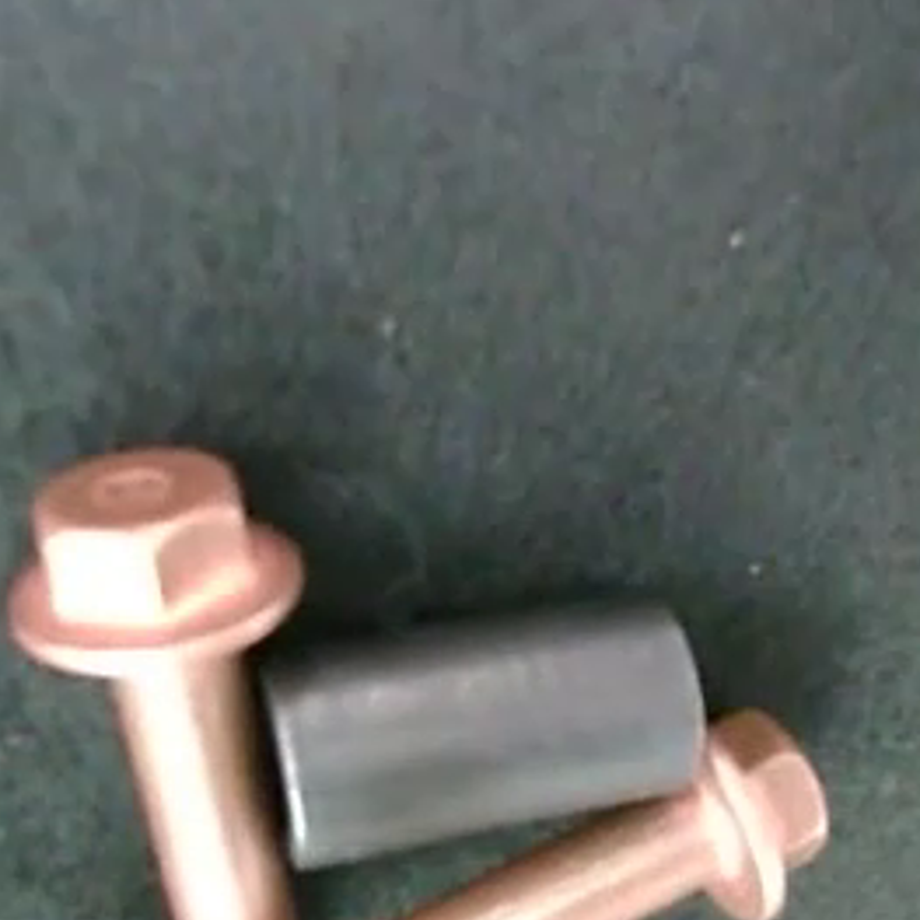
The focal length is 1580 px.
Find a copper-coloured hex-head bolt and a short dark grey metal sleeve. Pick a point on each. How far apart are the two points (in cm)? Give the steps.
Copper-coloured hex-head bolt: at (197, 785), depth ≈ 13.3 cm
Short dark grey metal sleeve: at (477, 725), depth ≈ 13.7 cm
Difference in the image plane ≈ 2.4 cm
Depth difference = 13.7 - 13.3 = 0.4 cm
Straight-line distance = √(difference in the image plane² + depth difference²) = √(2.4² + 0.4²) = 2.4 cm
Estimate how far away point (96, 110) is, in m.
0.121
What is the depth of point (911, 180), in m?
0.141
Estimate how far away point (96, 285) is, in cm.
12.6
